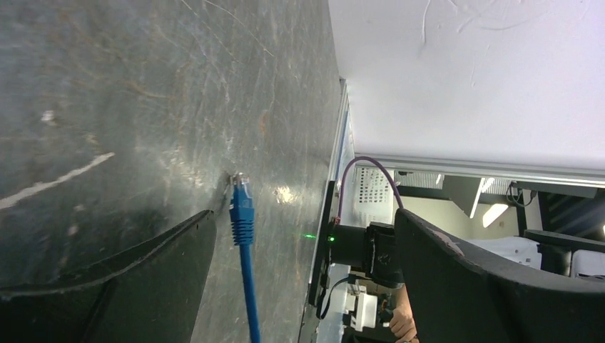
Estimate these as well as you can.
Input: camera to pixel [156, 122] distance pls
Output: 12.8 centimeters.
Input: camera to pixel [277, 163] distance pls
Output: 27.3 centimeters.
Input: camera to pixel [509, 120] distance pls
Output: 61.6 centimeters.
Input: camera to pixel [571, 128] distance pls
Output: 60.9 centimeters.
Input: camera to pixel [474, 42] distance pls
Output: 47.2 centimeters.
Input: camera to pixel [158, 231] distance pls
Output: 13.5 centimeters.
